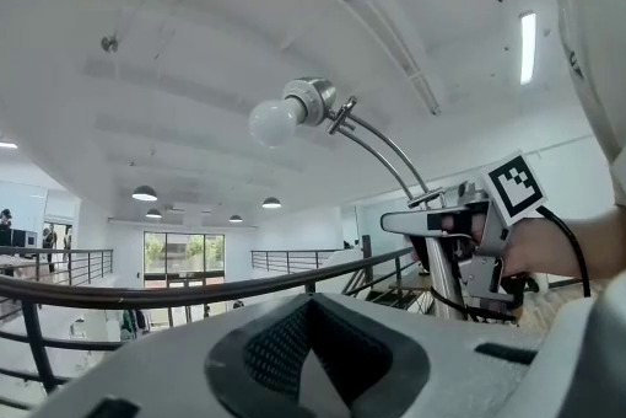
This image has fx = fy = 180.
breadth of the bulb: 4.7 cm.
